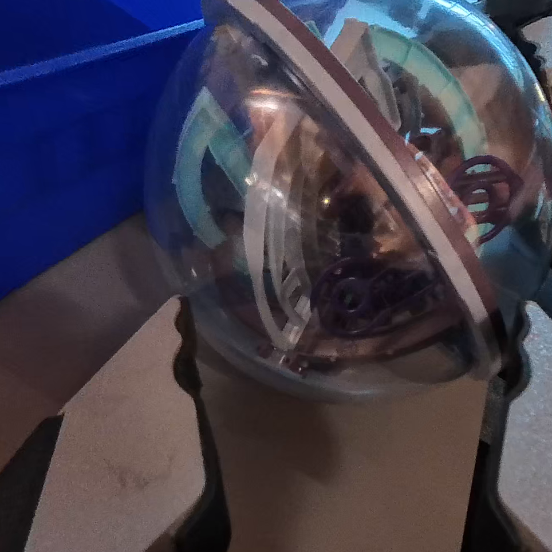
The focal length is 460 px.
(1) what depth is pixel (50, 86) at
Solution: 15.6 centimetres
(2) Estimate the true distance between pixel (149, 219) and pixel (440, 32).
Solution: 10.1 centimetres
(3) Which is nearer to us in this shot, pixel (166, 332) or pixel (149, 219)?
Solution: pixel (166, 332)
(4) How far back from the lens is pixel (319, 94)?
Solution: 10.8 centimetres
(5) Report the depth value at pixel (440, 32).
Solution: 13.2 centimetres
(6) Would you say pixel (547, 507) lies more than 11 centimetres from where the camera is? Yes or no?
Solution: no
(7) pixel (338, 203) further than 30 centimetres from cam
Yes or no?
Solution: no
